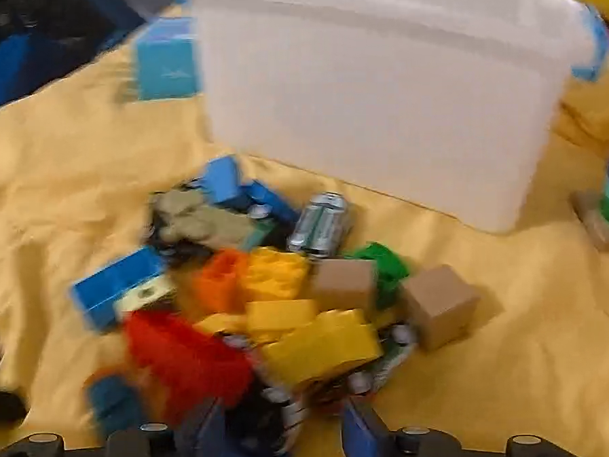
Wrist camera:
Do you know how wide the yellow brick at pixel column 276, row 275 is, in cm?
Maybe 3.3 centimeters.
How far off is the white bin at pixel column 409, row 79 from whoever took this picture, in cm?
Somewhere near 26.7 centimeters.
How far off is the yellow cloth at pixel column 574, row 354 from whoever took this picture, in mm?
It's about 242 millimeters away.
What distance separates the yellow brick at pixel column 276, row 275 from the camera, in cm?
That's 26.8 centimeters.
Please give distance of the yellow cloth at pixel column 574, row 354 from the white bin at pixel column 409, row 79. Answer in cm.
18.0 centimeters
